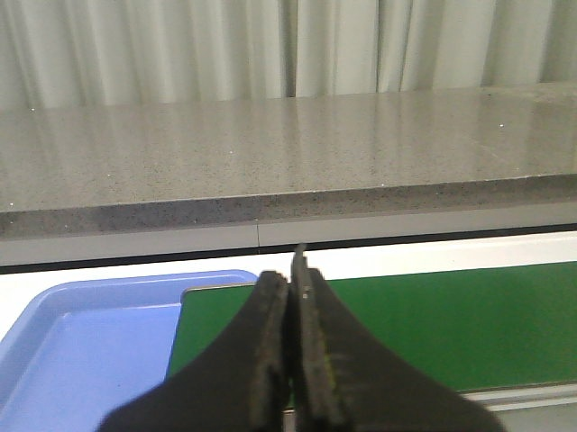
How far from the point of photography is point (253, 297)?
0.100 meters

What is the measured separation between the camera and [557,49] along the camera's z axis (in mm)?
1224

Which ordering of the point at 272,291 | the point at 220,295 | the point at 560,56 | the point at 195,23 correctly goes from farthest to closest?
the point at 560,56 > the point at 195,23 > the point at 220,295 > the point at 272,291

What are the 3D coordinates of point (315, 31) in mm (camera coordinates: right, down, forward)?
(67, -427, 1148)

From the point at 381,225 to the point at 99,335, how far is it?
0.387 m

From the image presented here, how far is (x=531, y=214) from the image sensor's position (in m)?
0.644

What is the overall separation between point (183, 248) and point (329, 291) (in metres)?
0.557

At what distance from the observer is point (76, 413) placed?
0.403 meters

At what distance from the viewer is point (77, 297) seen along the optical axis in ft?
1.732

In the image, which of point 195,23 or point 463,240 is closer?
point 463,240

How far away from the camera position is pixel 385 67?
46.82 inches

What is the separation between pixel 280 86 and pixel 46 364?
887mm

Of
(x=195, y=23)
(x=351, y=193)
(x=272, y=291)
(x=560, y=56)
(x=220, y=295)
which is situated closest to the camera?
(x=272, y=291)

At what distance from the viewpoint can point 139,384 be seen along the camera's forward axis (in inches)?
16.91

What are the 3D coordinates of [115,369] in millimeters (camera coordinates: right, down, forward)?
(-175, 175, 449)

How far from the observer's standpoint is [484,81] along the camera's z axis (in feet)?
4.032

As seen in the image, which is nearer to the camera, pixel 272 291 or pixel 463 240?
pixel 272 291

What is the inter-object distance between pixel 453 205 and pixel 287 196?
9.24 inches

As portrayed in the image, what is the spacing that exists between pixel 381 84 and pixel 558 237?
0.692 meters

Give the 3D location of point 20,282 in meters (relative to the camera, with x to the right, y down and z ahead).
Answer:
(-0.360, 0.116, 0.597)

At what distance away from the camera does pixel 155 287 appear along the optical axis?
533mm

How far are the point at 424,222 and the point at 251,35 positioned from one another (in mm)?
740
